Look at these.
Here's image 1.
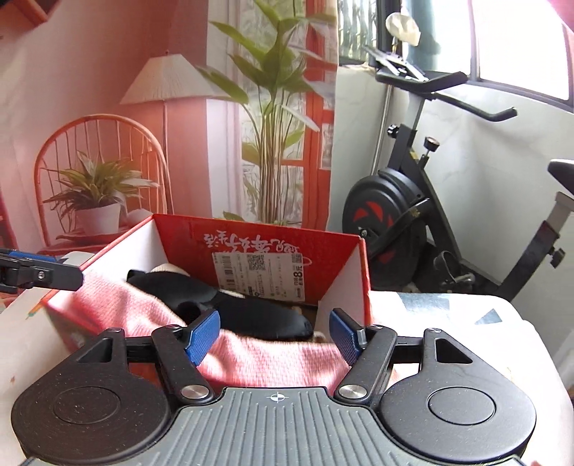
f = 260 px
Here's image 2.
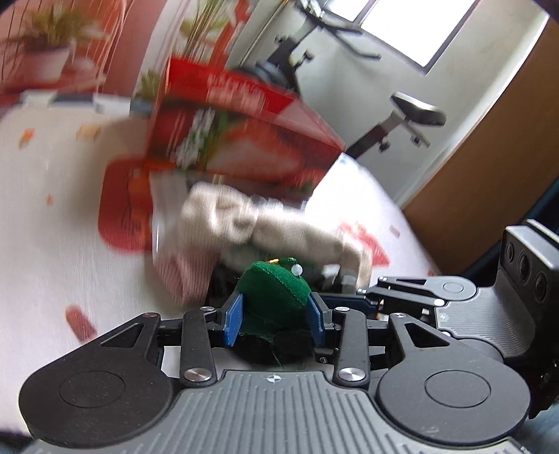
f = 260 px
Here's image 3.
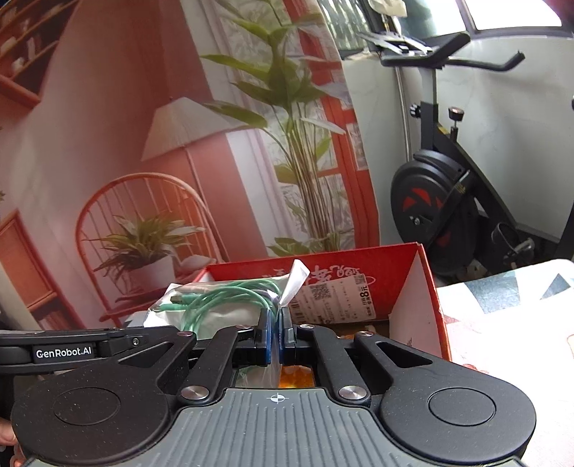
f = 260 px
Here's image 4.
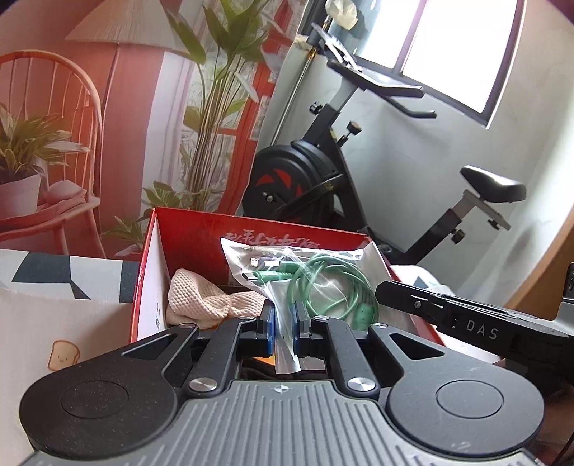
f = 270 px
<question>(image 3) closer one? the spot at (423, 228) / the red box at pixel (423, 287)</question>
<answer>The red box at pixel (423, 287) is closer.</answer>
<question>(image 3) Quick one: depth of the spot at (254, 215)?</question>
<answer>It's 74.1 centimetres away.</answer>
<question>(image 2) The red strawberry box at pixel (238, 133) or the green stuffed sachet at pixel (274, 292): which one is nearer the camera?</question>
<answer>I'd say the green stuffed sachet.</answer>
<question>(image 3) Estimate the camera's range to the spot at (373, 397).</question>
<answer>5.6 centimetres, roughly.</answer>
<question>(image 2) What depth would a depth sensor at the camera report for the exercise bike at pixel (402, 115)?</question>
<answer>I'd estimate 88.2 centimetres.</answer>
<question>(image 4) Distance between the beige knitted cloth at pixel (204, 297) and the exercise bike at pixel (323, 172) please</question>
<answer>~81.4 centimetres</answer>
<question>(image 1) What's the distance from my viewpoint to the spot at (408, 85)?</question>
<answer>It's roughly 51.3 centimetres from the lens.</answer>
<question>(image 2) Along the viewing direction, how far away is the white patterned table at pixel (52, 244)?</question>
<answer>About 19.9 centimetres.</answer>
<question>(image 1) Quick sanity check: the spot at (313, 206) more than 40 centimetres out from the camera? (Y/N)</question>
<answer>Y.</answer>
